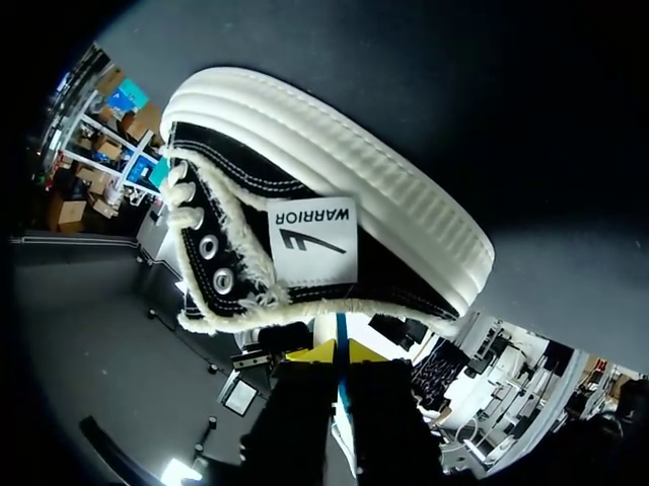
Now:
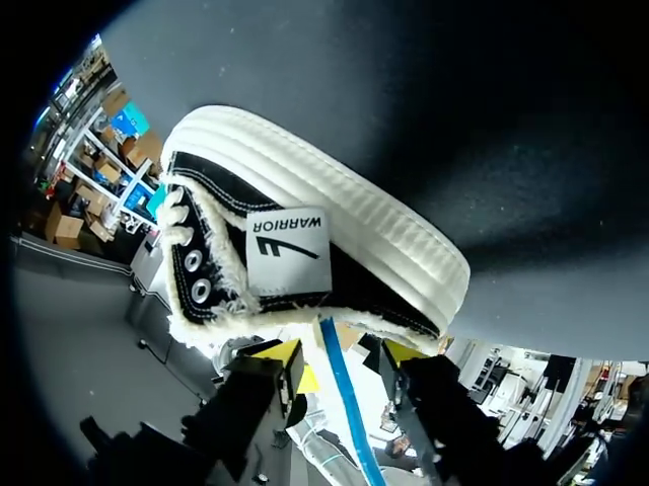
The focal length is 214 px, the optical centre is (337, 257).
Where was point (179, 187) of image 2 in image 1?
[183, 161]
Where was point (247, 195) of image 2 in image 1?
[263, 170]
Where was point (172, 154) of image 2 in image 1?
[172, 125]
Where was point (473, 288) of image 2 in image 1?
[495, 269]
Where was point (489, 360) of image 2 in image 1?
[492, 330]
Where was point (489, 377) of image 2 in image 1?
[490, 347]
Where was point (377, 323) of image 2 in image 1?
[402, 311]
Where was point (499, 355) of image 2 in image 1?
[501, 327]
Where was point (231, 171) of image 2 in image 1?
[242, 142]
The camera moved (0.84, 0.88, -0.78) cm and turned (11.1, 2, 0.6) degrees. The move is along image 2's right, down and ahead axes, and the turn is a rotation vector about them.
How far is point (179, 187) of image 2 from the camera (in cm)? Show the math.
In image 1: (183, 161)
Lens distortion: too large to triangulate
Depth by eye: about 10.0 cm
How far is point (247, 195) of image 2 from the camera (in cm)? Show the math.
In image 1: (263, 170)
Lens distortion: too large to triangulate
Depth by eye: about 9.1 cm
